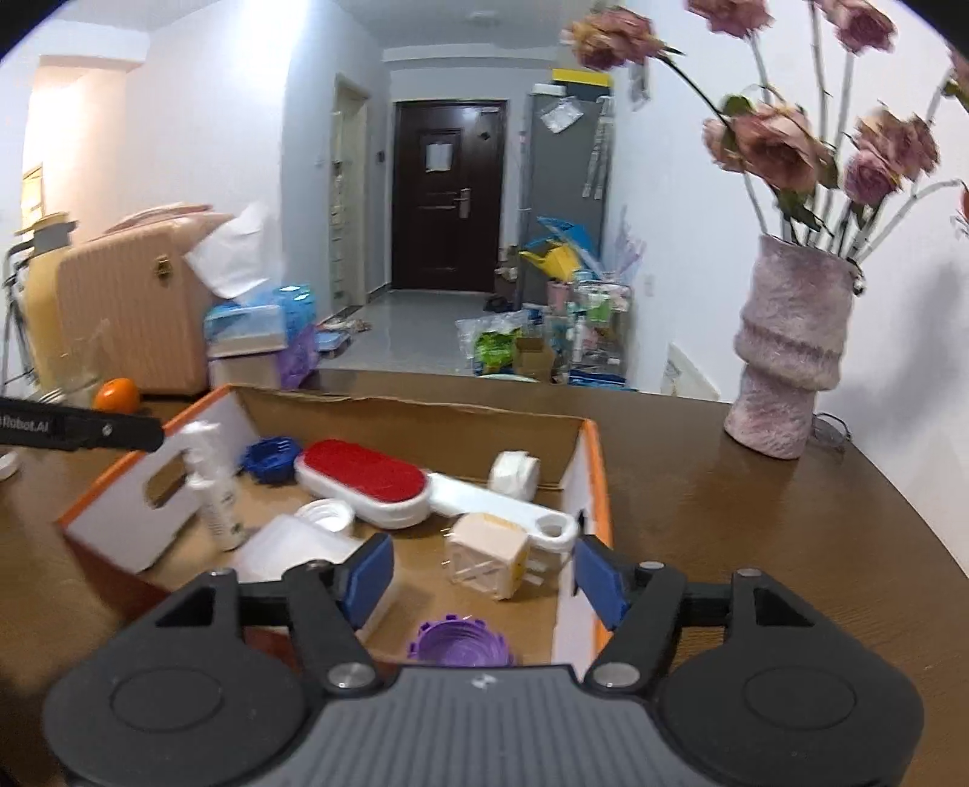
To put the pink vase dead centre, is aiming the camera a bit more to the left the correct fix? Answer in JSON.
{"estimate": "no"}
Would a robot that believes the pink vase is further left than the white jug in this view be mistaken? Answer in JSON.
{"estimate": "yes"}
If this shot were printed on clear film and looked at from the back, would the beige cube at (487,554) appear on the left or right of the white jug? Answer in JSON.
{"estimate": "left"}
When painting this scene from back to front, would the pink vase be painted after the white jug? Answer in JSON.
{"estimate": "no"}
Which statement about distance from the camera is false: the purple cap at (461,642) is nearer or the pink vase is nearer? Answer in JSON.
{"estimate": "the pink vase is nearer"}
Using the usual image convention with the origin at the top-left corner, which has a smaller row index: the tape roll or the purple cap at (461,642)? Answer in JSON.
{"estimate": "the tape roll"}
